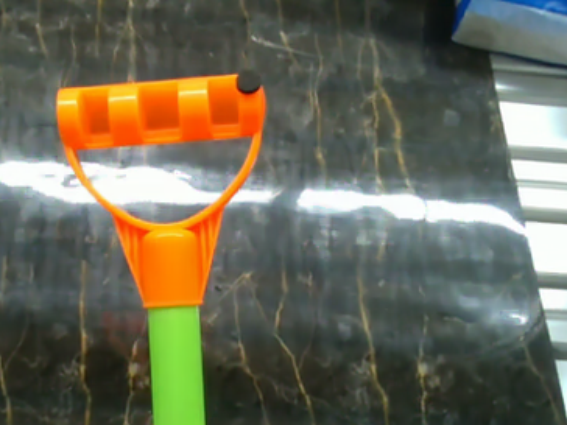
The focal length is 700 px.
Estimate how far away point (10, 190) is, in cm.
37.9
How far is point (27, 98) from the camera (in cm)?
40.1
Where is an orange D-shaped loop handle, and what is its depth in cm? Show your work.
Position in the image: (190, 109)
Opposite edges: (158, 81), (179, 306)
Span in pixels = √((179 − 158)² + (306 − 81)²) = 226 px
Real span ≈ 5.7 cm
Distance from the camera = focal length × real span ÷ span in pixels = 700 × 5.7 ÷ 226 = 17.7 cm
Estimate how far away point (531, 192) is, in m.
0.402
